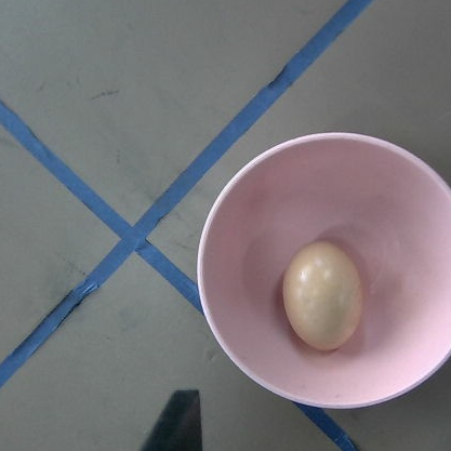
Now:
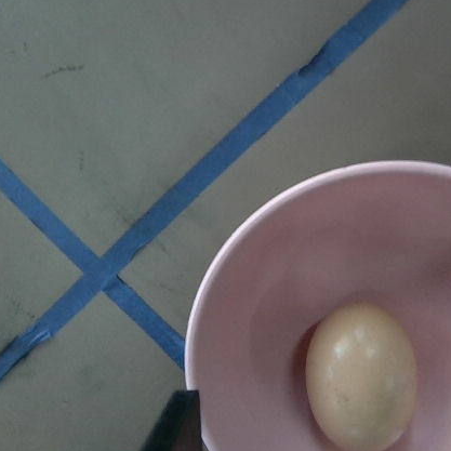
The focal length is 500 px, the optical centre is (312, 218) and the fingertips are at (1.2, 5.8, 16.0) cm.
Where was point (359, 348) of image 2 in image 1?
[318, 272]
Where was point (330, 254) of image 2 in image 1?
[295, 211]
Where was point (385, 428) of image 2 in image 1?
[341, 326]
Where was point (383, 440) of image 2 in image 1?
[340, 336]
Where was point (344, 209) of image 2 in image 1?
[299, 173]
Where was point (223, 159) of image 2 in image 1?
[218, 150]
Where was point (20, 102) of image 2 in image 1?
[73, 118]
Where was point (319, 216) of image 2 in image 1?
[282, 180]
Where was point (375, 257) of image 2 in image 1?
[328, 211]
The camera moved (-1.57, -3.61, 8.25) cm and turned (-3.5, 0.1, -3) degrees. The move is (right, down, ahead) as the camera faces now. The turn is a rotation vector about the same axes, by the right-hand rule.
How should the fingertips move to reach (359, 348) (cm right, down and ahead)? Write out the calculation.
Same point in image 1: (318, 272)
Lens distortion: small
Corrected for the turn = (318, 272) rotated by (3.5, -0.1, 3) degrees = (315, 241)
Shift in y = 241 - 348 = -107 px
Pixels from centre = 241 - 218 = 23 px
Depth = (focal length * move down - pixels from centre * move ahead) / shift = (500 * (-3.61) - 23 * 8.25) / (-107) = (-1805 - 189.75) / (-107) = -1994.75 / (-107) = 18.6 cm
Right of the camera = (x - centre x) * depth / focal length = (359 - 312) * 18.6 / 500 = 1.7 cm
Down from the camera = (y - centre y) * depth / focal length = (348 - 218) * 18.6 / 500 = 4.8 cm
Offset = (right, down, depth) - fingertips = (1.7, 4.8, 18.6) - (1.2, 5.8, 16.0) = (0.5, -1.0, 2.6) cm
Between the fingers? no
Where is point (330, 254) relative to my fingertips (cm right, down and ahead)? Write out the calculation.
Same point in image 1: (295, 211)
Lens distortion: small
Corrected for the turn = (295, 211) rotated by (3.5, -0.1, 3) degrees = (295, 179)
Shift in y = 179 - 254 = -75 px
Pixels from centre = 179 - 218 = -39 px
Depth = (focal length * move down - pixels from centre * move ahead) / shift = (500 * (-3.61) - (-39) * 8.25) / (-75) = (-1805 - (-321.75)) / (-75) = -1483.25 / (-75) = 19.8 cm
Right of the camera = (x - centre x) * depth / focal length = (330 - 312) * 19.8 / 500 = 0.7 cm
Down from the camera = (y - centre y) * depth / focal length = (254 - 218) * 19.8 / 500 = 1.4 cm
Offset = (right, down, depth) - fingertips = (0.7, 1.4, 19.8) - (1.2, 5.8, 16.0) = (-0.5, -4.4, 3.8) cm
Between the fingers? no
